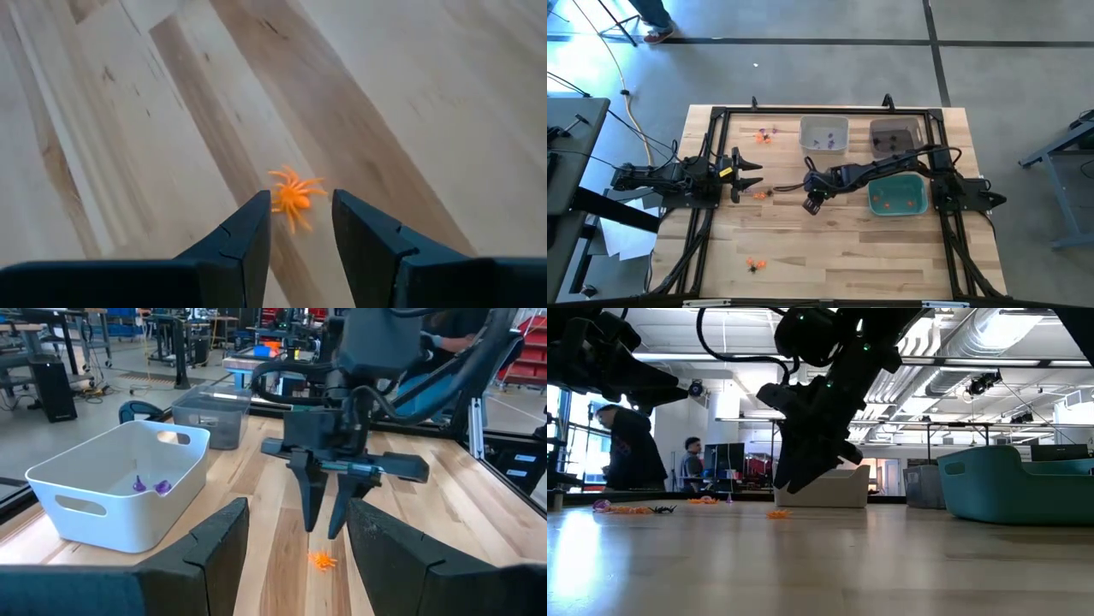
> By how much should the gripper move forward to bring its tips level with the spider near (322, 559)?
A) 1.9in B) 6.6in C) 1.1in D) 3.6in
B
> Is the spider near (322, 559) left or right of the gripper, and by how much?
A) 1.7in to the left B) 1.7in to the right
B
